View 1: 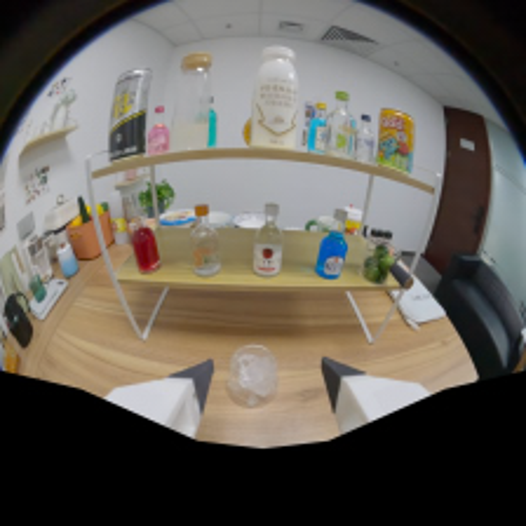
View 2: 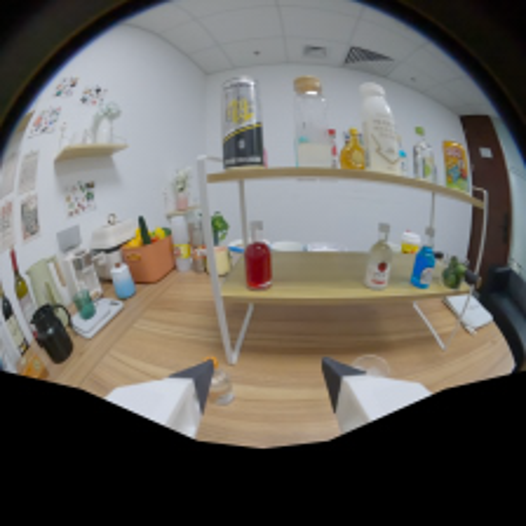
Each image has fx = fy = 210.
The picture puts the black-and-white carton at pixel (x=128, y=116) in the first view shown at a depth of 15 cm.
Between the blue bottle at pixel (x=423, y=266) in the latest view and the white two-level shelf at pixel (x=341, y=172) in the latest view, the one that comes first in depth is the white two-level shelf.
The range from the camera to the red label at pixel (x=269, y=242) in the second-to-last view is 26 cm.
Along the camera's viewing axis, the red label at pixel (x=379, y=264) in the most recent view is 26 cm out.
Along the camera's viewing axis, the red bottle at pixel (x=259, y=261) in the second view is 29 cm out.
